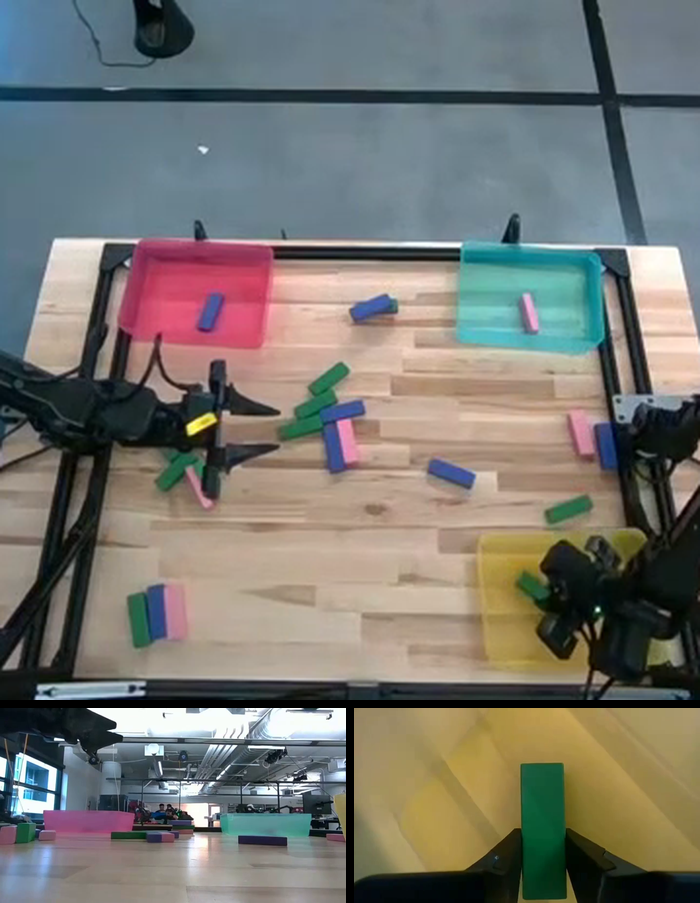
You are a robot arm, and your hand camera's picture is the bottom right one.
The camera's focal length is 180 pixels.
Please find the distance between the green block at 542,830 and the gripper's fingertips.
I estimate 0.016 meters.
